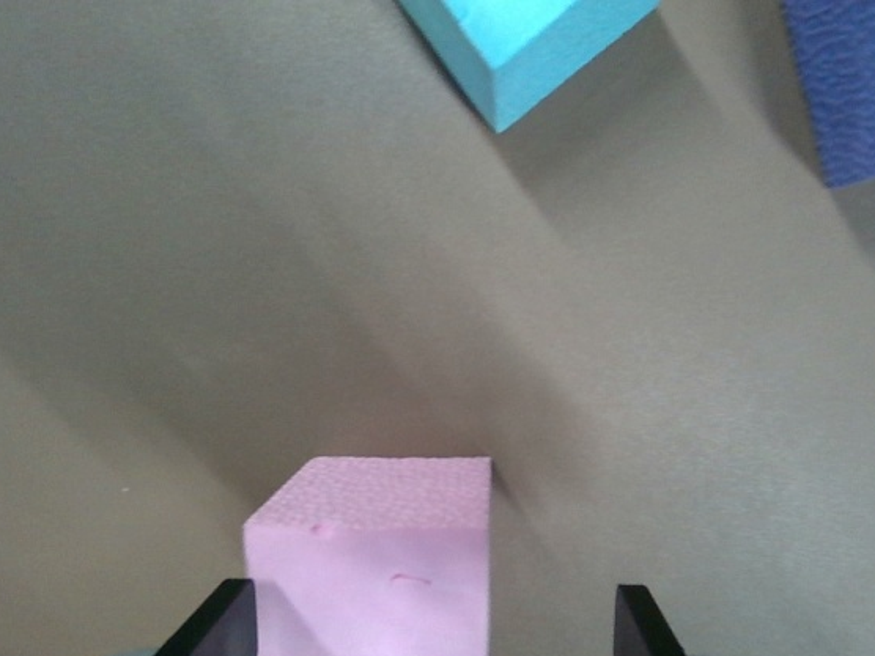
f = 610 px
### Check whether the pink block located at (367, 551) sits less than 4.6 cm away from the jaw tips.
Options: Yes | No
Yes

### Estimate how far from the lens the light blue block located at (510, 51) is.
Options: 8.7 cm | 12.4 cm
12.4 cm

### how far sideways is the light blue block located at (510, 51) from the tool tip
1.8 cm to the right

